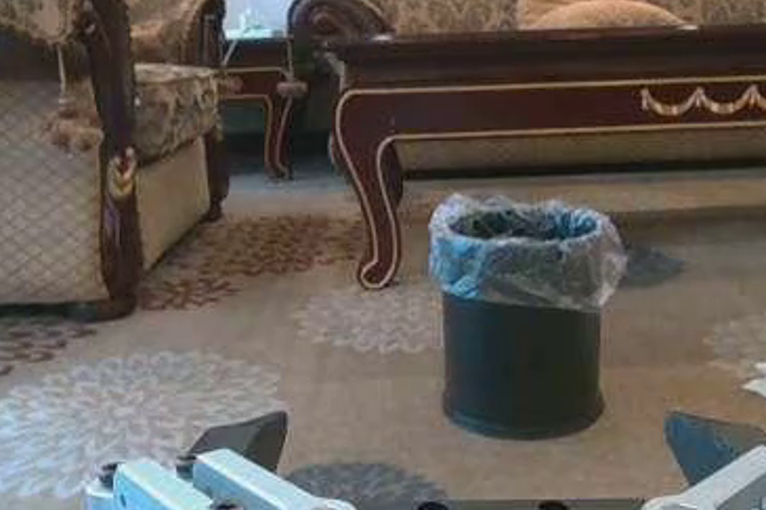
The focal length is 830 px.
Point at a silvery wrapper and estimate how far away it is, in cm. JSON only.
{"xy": [550, 255], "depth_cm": 101.6}
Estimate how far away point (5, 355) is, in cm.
142.6
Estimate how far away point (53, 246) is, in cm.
150.2
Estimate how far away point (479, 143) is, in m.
2.839
